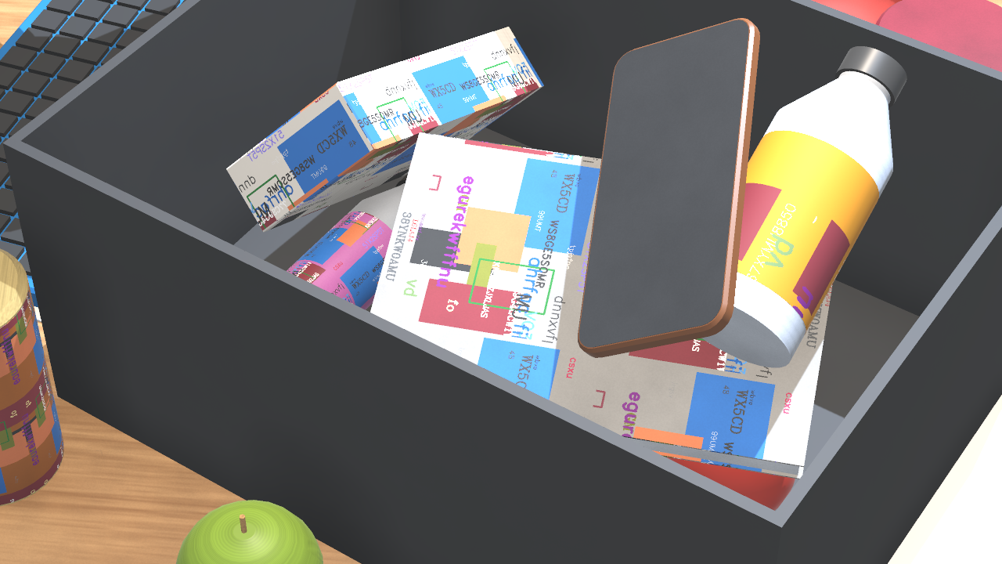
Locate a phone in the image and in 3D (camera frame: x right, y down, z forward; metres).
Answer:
(671, 192), at (0.076, -0.040, 0.935)

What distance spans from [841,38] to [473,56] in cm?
19.3

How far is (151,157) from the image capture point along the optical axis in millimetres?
1048

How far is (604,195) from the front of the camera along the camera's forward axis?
960mm

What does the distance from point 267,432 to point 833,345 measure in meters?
0.309

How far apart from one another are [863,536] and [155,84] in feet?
1.319

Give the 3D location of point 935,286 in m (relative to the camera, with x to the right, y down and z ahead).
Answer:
(0.225, 0.002, 1.090)

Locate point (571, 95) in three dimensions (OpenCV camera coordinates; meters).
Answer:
(0.039, -0.103, 1.162)

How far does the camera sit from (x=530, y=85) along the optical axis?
1117 millimetres

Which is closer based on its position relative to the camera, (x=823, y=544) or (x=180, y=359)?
(x=823, y=544)

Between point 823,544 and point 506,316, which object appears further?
point 506,316

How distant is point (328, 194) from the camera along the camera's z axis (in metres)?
1.056

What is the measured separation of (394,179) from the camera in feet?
3.895

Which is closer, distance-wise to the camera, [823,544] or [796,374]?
[823,544]

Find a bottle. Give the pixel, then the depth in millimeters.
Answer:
(809, 204), 917 millimeters

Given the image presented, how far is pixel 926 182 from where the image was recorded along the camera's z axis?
1.051 meters

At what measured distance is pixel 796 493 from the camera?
2.648ft

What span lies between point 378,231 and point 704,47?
0.724 ft

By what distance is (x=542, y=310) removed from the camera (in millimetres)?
972
